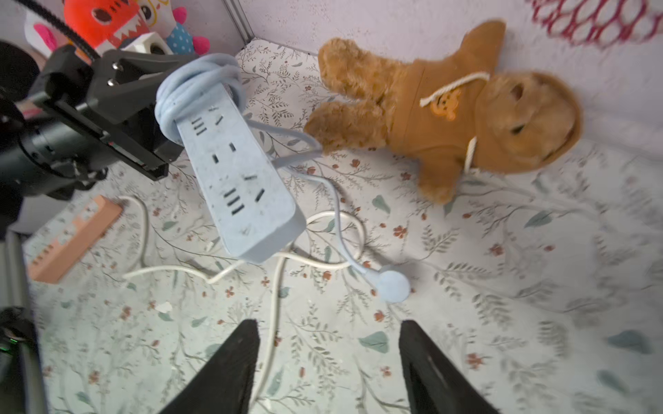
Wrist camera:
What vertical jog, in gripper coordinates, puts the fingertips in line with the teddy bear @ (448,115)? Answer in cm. up by 5.1 cm
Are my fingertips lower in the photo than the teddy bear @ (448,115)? yes
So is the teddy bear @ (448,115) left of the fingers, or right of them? right
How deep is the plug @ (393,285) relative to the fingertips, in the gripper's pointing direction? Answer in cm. around 13.4 cm
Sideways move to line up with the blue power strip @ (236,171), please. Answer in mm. left by 57 mm
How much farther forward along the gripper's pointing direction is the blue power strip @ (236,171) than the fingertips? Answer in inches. around 2.7 in
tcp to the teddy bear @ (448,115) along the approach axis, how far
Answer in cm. around 23.1 cm
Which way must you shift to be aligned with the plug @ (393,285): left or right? right
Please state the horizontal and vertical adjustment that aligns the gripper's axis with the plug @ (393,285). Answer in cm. right by 7.1 cm and down by 10.8 cm
